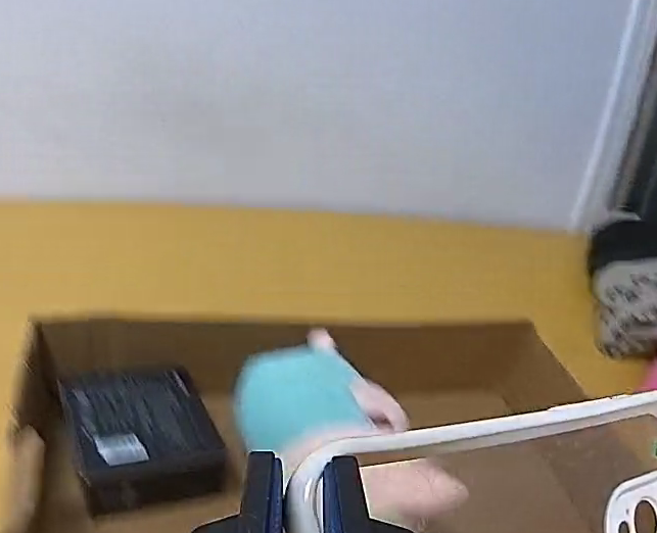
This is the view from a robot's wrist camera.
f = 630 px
Straight-line distance, the flat black box at pixel 143,429 to the phone case at pixel 495,500? [inches] Digits only. 11.1
what depth is point 204,367 at
[inches] Digits only. 19.7
What depth does the camera see the phone case at pixel 495,500 at? [inches] Digits only. 18.6
Roughly how much farther back than the flat black box at pixel 143,429 is the cardboard box at pixel 407,353? [inches] Digits only. 6.0
